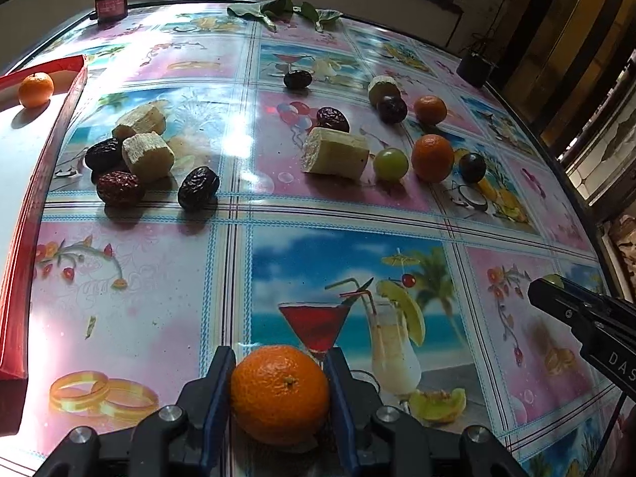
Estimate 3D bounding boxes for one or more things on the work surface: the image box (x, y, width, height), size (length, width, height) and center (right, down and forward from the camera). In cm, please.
1. dried red date: [96, 171, 48, 37]; [2.8, 1.6, 1.8]; [-10.7, -2.8, 14.5] cm

